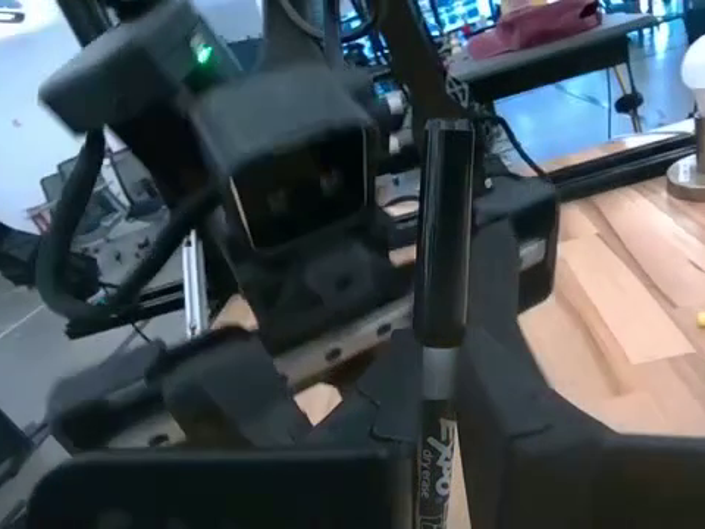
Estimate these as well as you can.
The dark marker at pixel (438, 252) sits 9.4 cm from the camera.
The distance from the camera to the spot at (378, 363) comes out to 8.4 cm.
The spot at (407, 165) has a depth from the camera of 91.3 cm.
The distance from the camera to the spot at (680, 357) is 29.7 cm.
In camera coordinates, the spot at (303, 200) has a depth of 15.1 cm.
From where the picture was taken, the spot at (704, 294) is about 34.1 cm away.
